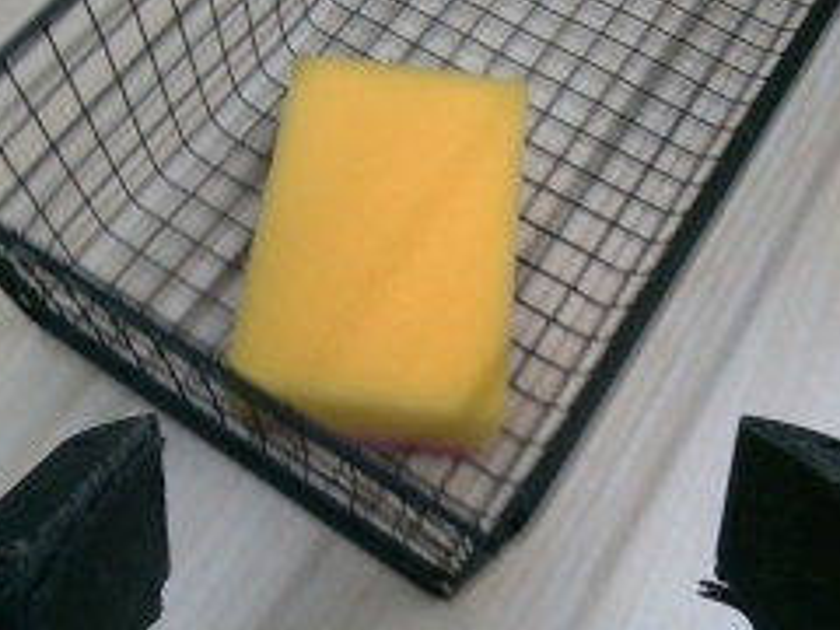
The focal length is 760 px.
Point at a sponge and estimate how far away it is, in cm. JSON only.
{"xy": [390, 253], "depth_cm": 19.7}
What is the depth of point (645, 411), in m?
0.219
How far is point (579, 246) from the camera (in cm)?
23.6
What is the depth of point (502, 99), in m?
0.214
